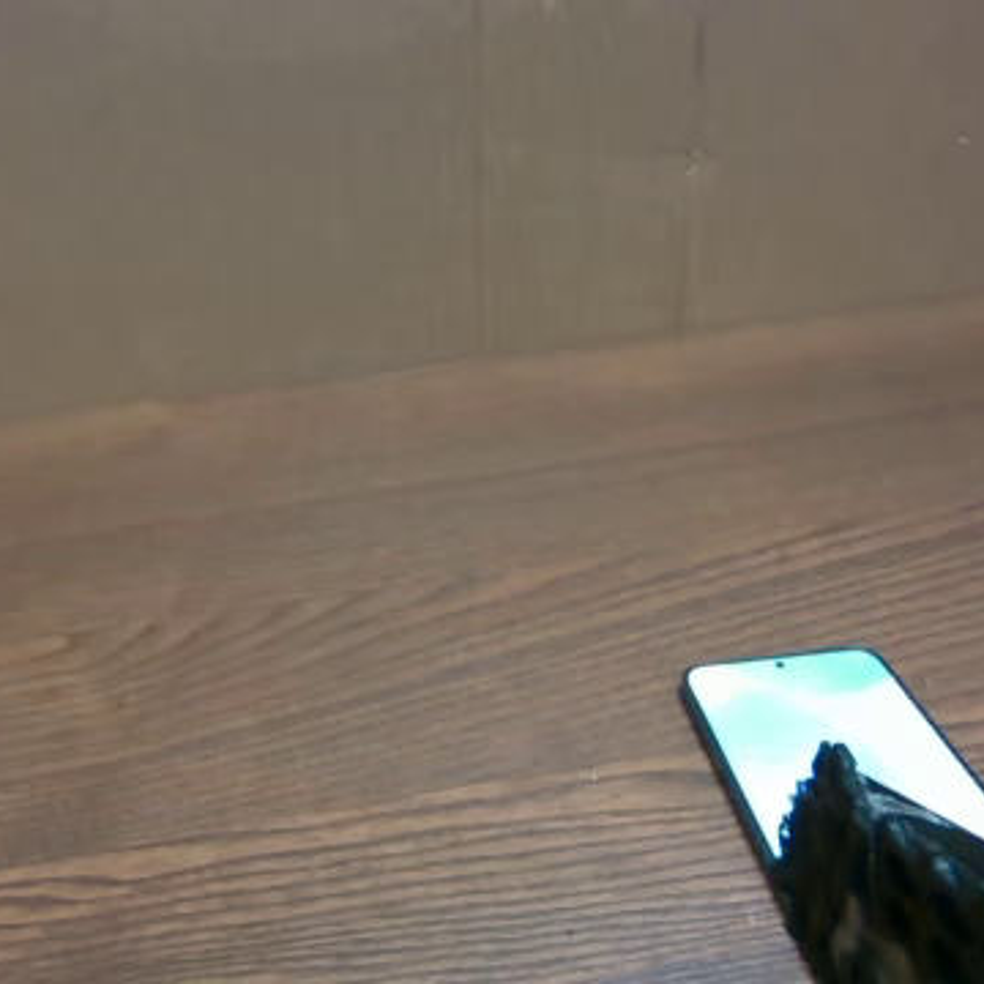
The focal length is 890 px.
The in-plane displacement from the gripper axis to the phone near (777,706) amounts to 14 cm right and 13 cm down.
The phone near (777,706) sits 26 cm from the gripper's fingertips.
